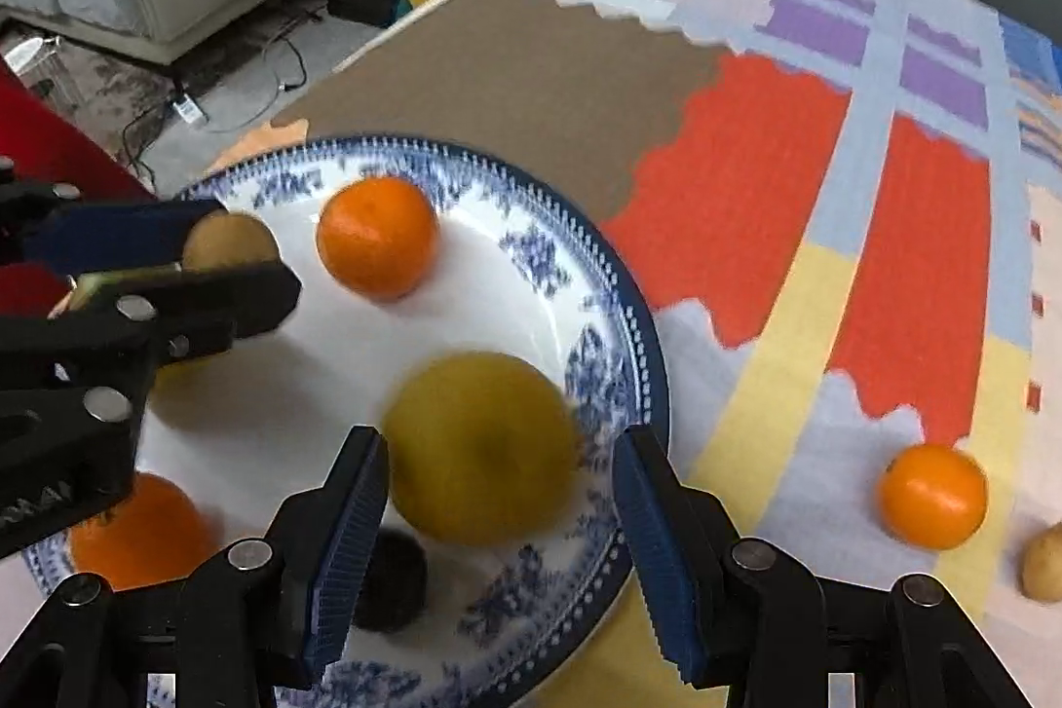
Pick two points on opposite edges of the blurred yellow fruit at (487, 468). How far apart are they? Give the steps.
Physical size ≈ 4.5 cm
Edge pixels: (469, 351), (500, 546)
Size in pixels = √((500 - 469)² + (546 - 351)²) = 197 px
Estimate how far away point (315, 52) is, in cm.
169.1
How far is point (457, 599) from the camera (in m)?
0.135
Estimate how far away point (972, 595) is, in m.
0.120
